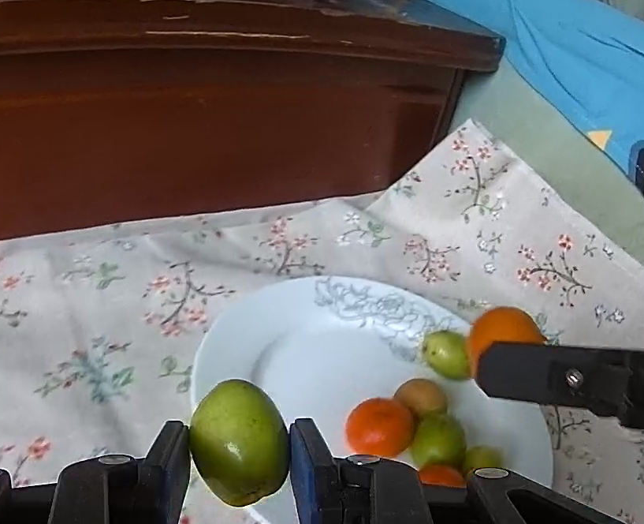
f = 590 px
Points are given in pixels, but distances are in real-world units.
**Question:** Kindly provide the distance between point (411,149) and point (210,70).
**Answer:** It's about 19.5 centimeters.

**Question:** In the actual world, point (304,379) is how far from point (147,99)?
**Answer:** Best guess: 18.1 centimeters.

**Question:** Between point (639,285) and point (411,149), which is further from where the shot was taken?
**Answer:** I'd go with point (411,149).

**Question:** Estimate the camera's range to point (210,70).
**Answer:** Estimated at 32.9 centimeters.

